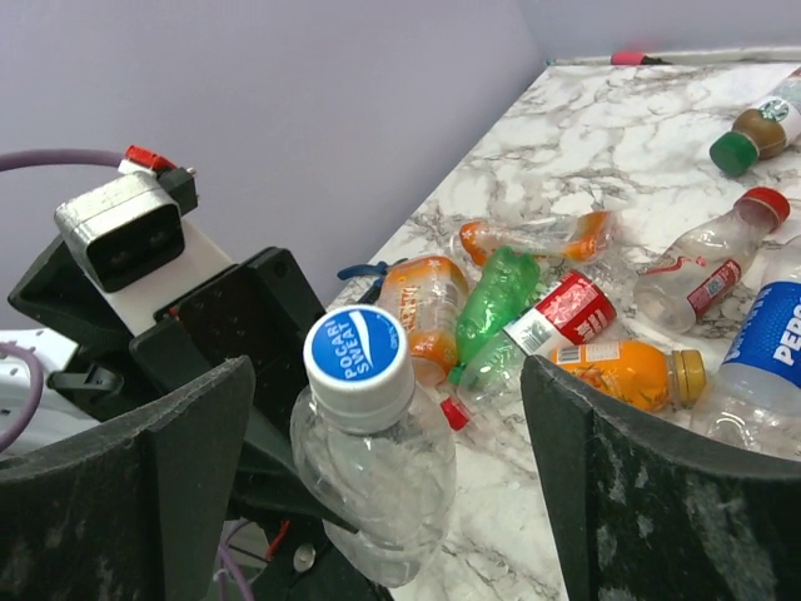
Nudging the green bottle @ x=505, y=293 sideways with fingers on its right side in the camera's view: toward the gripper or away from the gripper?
Toward the gripper.
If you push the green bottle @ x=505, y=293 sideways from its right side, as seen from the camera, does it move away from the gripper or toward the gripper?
Toward the gripper.
